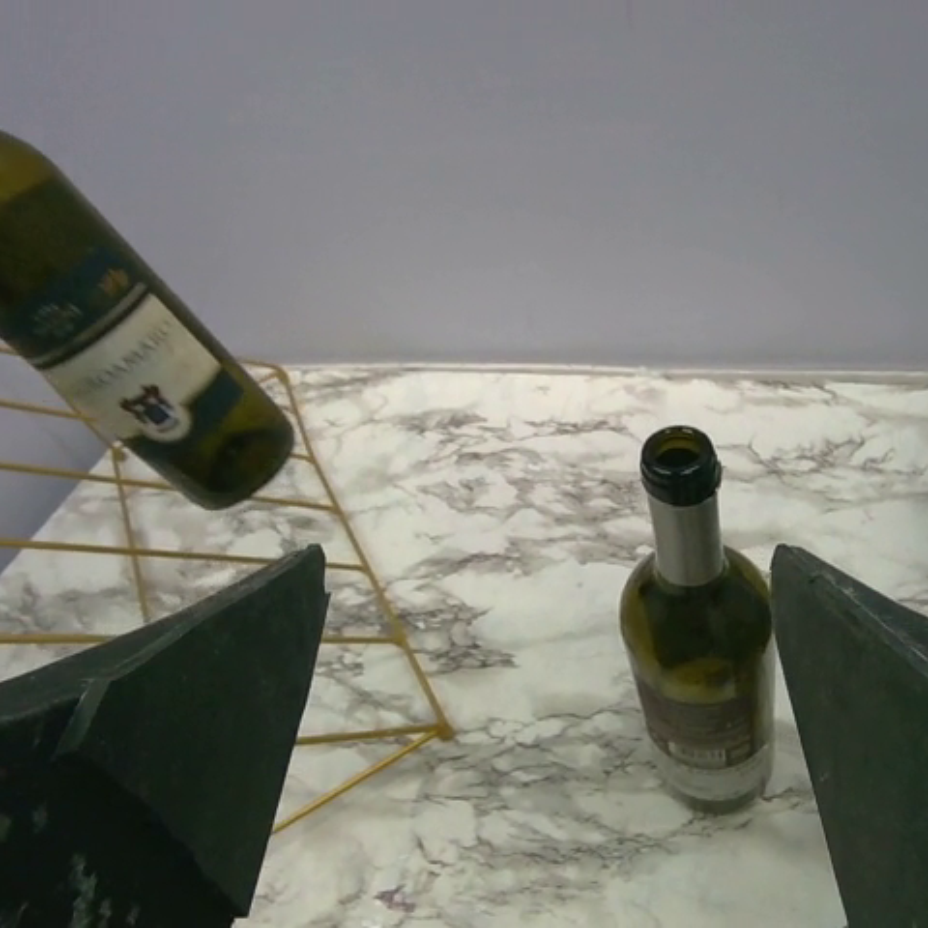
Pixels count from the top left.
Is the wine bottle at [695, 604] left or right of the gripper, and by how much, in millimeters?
58 mm to the right
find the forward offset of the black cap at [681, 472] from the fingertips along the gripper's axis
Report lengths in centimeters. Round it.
9 cm
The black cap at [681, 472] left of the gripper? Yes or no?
no
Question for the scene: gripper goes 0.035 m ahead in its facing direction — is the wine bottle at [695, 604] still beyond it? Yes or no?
yes
